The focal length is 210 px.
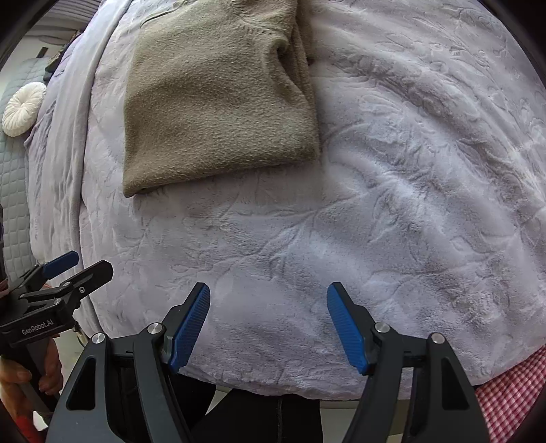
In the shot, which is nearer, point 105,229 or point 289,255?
point 289,255

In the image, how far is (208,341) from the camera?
154 mm

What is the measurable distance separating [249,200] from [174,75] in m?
0.13

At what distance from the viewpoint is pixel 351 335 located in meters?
0.08

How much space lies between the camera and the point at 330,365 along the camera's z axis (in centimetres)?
11.8

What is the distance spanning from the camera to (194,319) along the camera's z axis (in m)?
0.09

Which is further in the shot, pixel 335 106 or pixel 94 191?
pixel 94 191

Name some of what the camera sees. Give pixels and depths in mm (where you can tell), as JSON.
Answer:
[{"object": "round white cushion", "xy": [24, 109]}, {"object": "blanket", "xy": [409, 204], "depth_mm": 101}, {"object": "garment", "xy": [215, 102], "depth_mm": 127}]

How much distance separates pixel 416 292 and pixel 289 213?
95mm

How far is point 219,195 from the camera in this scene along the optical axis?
14.7cm

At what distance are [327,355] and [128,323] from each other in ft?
0.78

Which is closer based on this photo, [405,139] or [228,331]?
[405,139]

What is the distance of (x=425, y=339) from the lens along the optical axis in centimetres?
6.2

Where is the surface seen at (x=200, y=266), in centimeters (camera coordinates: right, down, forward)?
(-5.4, 2.9, 15.7)

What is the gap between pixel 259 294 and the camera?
0.14 meters

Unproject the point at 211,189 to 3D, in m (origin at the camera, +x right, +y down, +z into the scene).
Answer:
(-0.043, -0.030, 0.150)

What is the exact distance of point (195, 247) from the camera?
0.519 feet

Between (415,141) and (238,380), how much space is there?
22.7cm
